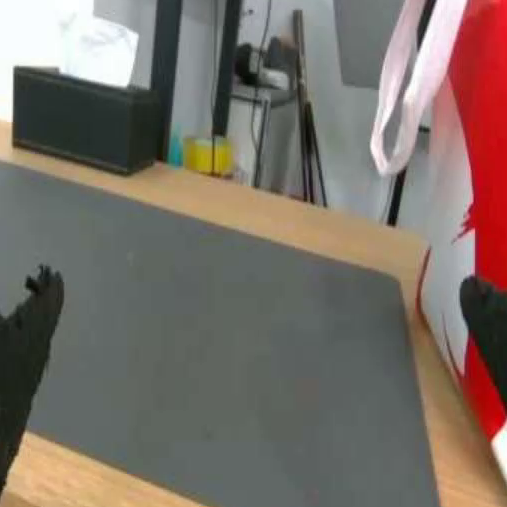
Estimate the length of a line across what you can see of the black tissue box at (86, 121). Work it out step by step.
Physical span ~ 23.6 cm
Opposite edges: (13, 106), (157, 136)
Apparent span = sqrt((157 - 13)**2 + (136 - 106)**2) = 147 px
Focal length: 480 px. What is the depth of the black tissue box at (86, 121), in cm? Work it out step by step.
Distance = focal length * physical span / apparent span = 480 * 23.6 / 147 = 77.1 cm
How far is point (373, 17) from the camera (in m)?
1.740
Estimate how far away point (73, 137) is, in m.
0.772
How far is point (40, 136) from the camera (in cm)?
78.6
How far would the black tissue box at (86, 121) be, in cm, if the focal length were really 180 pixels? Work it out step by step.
Distance = focal length * physical span / apparent span = 180 * 23.6 / 147 = 28.9 cm
